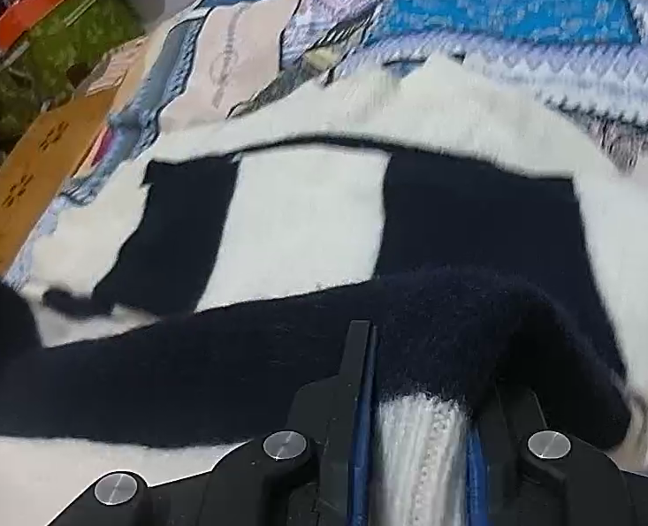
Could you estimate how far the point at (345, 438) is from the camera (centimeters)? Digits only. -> 8.7
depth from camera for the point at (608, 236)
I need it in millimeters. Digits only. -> 234
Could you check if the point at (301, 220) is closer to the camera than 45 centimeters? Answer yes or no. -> Yes.
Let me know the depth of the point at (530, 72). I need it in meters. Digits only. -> 0.369
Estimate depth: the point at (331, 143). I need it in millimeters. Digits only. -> 324
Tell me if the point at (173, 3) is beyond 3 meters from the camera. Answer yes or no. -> No.
